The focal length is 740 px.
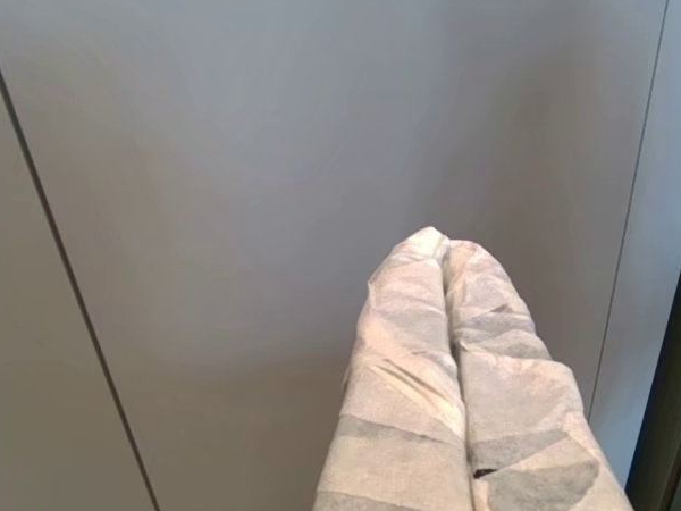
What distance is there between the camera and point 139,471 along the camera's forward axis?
2.296ft

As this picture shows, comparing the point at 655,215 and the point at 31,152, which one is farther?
the point at 655,215

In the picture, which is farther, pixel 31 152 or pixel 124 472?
pixel 124 472

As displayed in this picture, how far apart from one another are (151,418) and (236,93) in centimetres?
31.9

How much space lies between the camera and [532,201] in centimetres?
61.0

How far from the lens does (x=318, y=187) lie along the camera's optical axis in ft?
1.832

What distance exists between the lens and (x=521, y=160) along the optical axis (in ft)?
1.919

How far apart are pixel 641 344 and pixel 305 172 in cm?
42.3

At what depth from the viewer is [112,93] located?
48.6 centimetres

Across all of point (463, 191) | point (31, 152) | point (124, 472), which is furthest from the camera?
point (124, 472)

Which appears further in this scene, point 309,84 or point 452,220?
point 452,220

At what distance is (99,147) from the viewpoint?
19.91 inches

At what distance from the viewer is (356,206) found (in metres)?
0.575

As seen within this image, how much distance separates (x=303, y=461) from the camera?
734mm

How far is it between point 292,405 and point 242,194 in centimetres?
23.4

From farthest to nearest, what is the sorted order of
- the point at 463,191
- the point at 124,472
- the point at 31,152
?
the point at 124,472 > the point at 463,191 > the point at 31,152

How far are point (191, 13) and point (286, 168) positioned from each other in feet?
0.417

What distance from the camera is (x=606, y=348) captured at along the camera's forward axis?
0.738 meters

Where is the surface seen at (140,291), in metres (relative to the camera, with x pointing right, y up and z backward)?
(-0.155, -0.028, -0.581)

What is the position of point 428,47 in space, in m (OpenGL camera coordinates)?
(0.061, 0.143, -0.512)

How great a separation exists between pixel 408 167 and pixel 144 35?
0.208m

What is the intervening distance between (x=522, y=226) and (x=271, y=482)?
0.362m

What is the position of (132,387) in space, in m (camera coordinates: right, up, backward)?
(-0.179, -0.114, -0.638)
